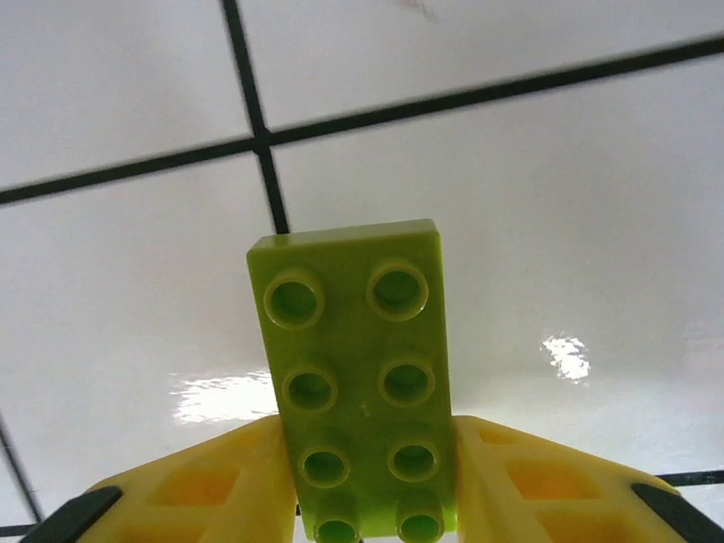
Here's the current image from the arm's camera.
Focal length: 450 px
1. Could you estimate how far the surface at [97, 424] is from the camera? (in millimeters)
127 millimeters.
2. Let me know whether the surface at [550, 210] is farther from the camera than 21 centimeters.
No.
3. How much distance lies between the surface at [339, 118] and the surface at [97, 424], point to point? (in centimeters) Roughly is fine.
11 centimeters.
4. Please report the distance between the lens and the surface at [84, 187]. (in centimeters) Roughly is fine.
11 centimeters.
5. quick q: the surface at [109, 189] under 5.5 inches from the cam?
Yes.
